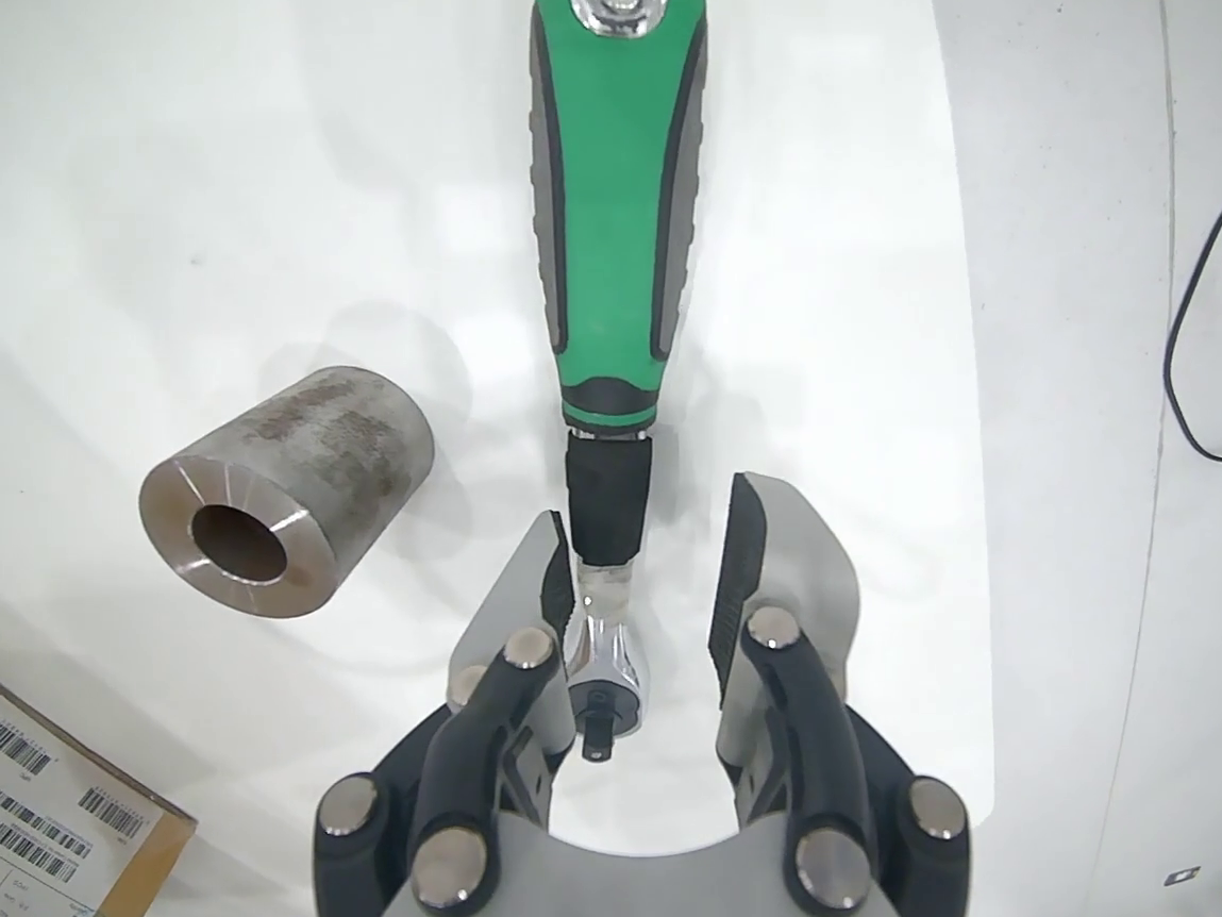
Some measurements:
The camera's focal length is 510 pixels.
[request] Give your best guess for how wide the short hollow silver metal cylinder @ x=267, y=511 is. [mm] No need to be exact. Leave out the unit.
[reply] 39
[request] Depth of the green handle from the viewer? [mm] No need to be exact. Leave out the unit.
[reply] 76
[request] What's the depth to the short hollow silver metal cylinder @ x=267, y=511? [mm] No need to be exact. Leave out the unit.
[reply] 91
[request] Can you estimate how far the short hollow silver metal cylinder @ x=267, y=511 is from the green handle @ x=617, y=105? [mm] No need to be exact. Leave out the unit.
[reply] 91
